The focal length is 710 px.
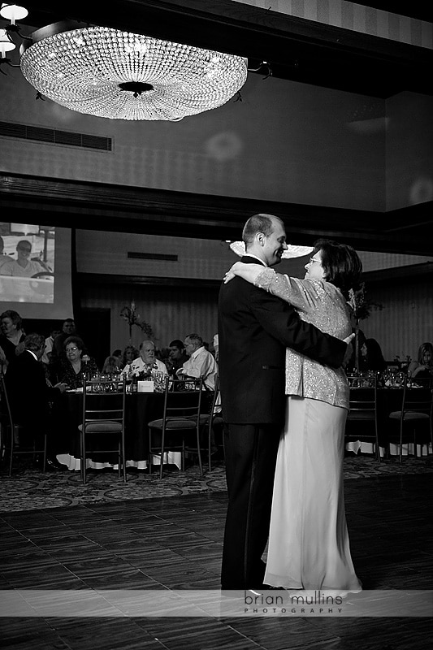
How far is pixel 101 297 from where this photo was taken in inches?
625

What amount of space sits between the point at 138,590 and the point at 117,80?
389 centimetres

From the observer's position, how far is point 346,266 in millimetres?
3250

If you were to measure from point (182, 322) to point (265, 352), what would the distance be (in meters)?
13.7

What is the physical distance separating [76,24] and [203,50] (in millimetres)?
924

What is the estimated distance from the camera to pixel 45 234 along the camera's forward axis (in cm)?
1338

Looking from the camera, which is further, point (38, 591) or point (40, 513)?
point (40, 513)

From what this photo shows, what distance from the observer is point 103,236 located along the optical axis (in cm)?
1540

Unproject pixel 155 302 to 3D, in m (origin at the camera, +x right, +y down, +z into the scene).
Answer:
(-1.43, -0.52, 16.59)

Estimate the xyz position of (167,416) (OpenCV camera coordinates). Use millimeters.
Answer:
(-522, 979, 7574)

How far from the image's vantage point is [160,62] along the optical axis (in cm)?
528

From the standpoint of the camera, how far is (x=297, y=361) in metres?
3.18

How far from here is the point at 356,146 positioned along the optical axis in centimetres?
1048

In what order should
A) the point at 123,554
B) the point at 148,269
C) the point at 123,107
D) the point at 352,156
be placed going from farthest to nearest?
1. the point at 148,269
2. the point at 352,156
3. the point at 123,107
4. the point at 123,554

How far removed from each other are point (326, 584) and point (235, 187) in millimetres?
7132

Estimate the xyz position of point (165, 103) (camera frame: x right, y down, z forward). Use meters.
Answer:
(-0.46, -2.00, 6.39)

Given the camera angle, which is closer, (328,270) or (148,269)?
(328,270)

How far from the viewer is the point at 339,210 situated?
1023 cm

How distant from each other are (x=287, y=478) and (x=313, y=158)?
305 inches

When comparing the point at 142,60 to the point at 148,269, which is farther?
the point at 148,269

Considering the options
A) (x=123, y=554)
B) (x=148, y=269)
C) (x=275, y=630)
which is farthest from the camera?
(x=148, y=269)

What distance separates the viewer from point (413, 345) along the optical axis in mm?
16641

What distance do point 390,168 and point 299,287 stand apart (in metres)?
8.09
